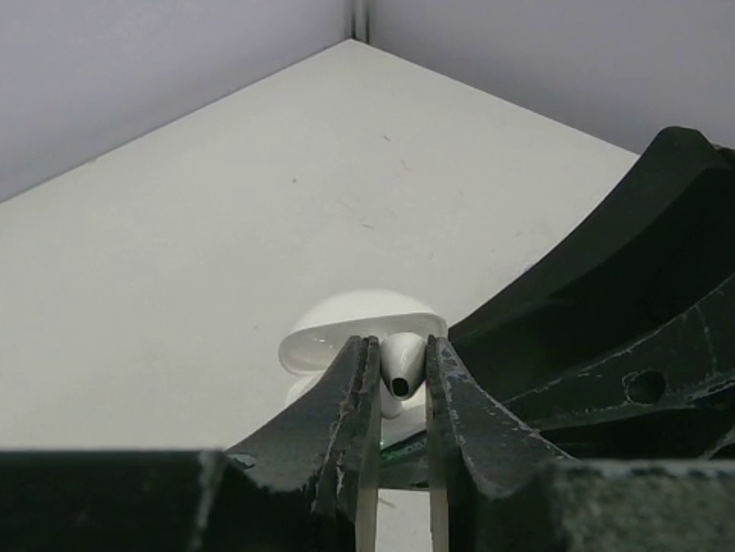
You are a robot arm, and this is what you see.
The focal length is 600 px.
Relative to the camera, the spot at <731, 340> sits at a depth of 13 centimeters.
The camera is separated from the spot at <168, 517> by 3 centimeters.
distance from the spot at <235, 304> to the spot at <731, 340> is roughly 41 centimeters
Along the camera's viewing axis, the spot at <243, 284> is 51 centimeters out.
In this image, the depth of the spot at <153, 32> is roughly 65 centimeters.
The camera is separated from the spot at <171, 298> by 50 centimeters.
